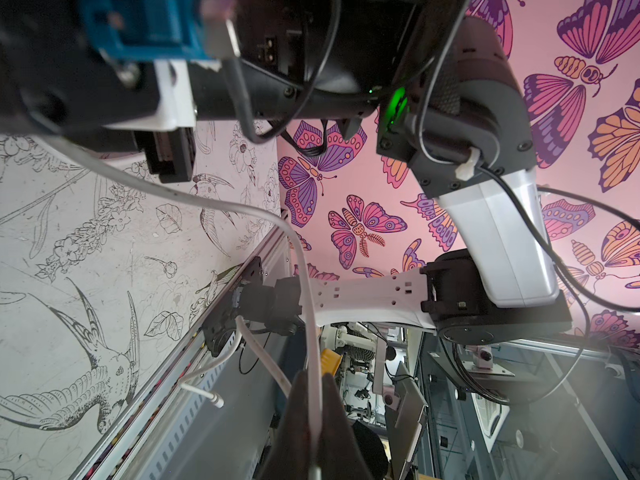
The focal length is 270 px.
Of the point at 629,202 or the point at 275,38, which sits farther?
the point at 629,202

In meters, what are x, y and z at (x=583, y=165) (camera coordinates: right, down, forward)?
(0.527, -0.140, 0.546)

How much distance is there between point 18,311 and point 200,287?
21.0 cm

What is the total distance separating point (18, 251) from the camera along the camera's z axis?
18.4cm

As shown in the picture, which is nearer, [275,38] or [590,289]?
[275,38]

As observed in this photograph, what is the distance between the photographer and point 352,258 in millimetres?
762

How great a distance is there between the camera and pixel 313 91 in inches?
5.32

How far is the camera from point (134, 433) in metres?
0.300

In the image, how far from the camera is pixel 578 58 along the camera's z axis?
1.567 ft

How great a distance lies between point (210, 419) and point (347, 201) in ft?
1.677

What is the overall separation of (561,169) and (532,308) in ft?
1.487

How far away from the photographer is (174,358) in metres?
0.351

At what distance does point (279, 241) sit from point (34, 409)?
52.2cm

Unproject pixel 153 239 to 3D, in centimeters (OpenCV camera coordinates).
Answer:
(-18.8, -0.1, 29.9)

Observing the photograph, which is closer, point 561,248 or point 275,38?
point 275,38

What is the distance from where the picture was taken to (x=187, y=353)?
37.6cm

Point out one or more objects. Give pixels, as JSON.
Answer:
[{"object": "white cable", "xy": [316, 357]}]

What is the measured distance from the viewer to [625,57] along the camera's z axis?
1.523 ft
